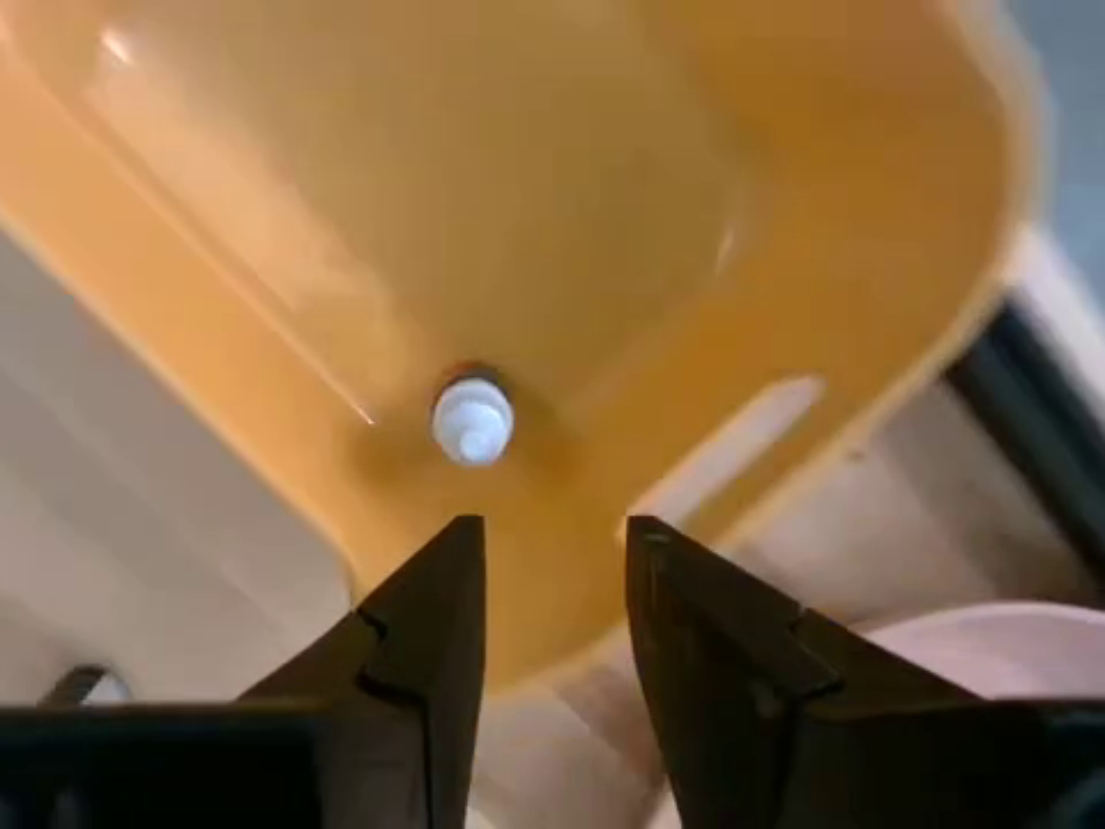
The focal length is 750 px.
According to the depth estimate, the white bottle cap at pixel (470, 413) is 7 inches from the camera.
